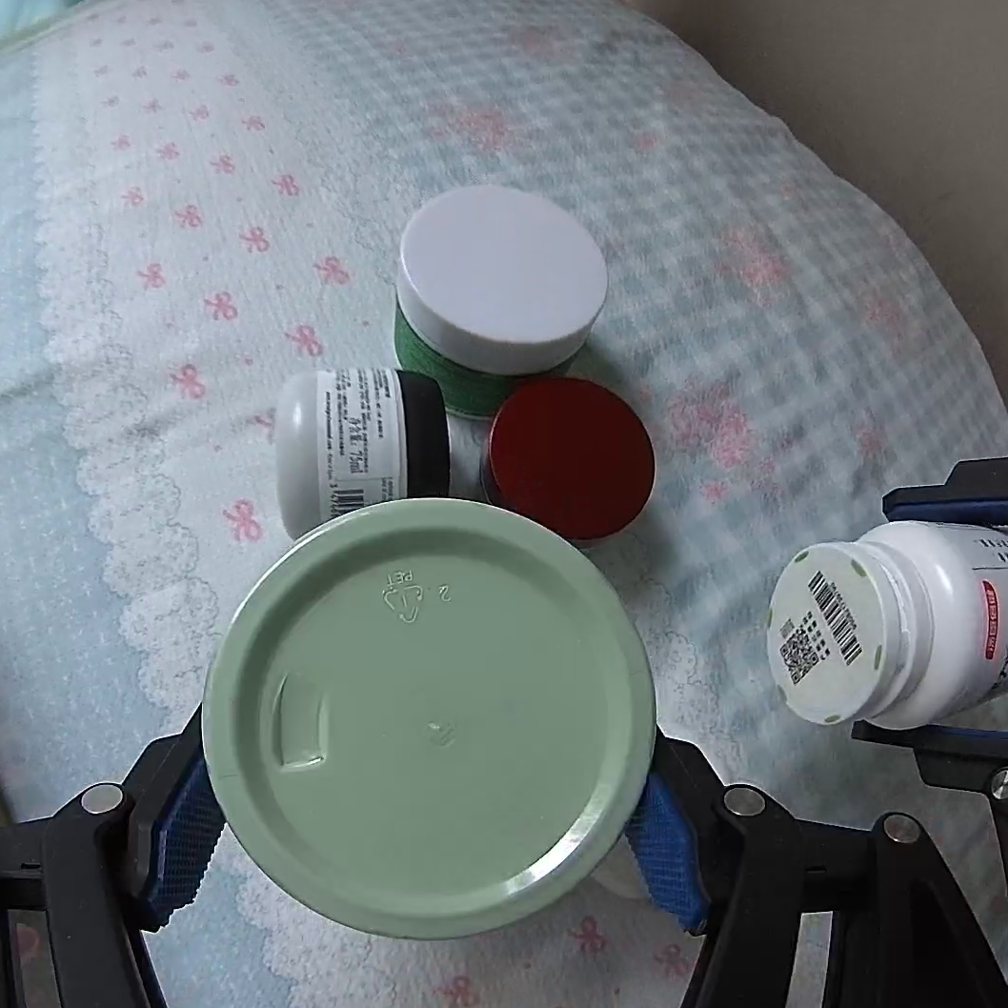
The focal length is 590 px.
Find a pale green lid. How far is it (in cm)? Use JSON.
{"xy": [433, 715], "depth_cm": 8.5}
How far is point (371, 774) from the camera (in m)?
0.082
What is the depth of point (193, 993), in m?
0.149
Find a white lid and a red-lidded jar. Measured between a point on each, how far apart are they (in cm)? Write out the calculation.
White lid: at (501, 275), depth ≈ 17.0 cm
Red-lidded jar: at (565, 452), depth ≈ 17.1 cm
Gap across the image ≈ 5.9 cm
Depth gap = 17.1 − 17.0 = 0.1 cm
Distance = √(gap across the image² + depth gap²) = √(5.9² + 0.1²) = 5.9 cm
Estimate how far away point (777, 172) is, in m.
0.273
